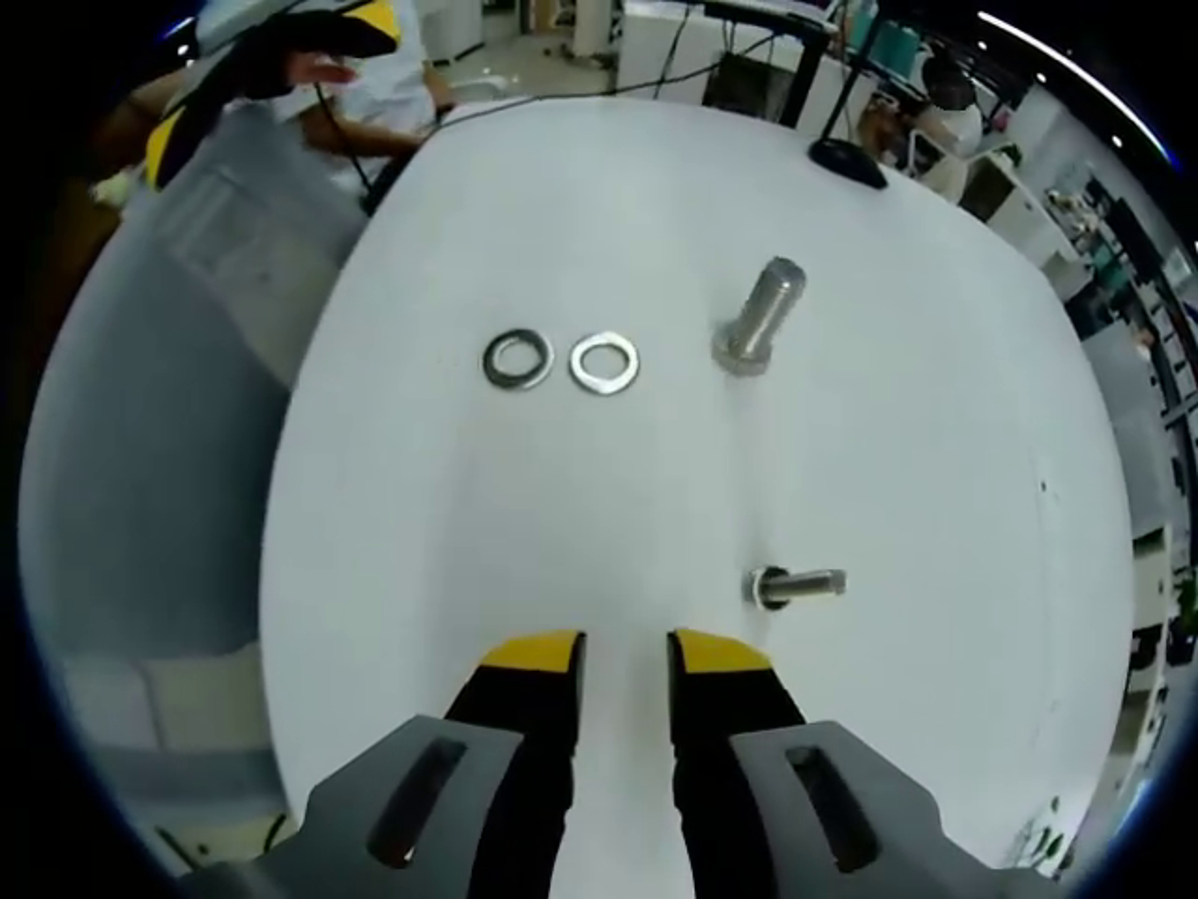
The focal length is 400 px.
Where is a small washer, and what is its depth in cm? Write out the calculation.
Location: (601, 384)
Endpoints: (574, 374), (638, 353)
Span in the image = sqrt((638 - 574)^2 + (374 - 353)^2) = 67 px
Physical span: about 3.4 cm
Distance from the camera = focal length * physical span / span in the image = 400 * 3.4 / 67 = 20.3 cm
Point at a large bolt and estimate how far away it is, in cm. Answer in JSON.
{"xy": [742, 345], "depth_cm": 18.2}
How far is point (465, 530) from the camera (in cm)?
16.2
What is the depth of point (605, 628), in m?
0.15
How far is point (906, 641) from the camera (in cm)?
15.4
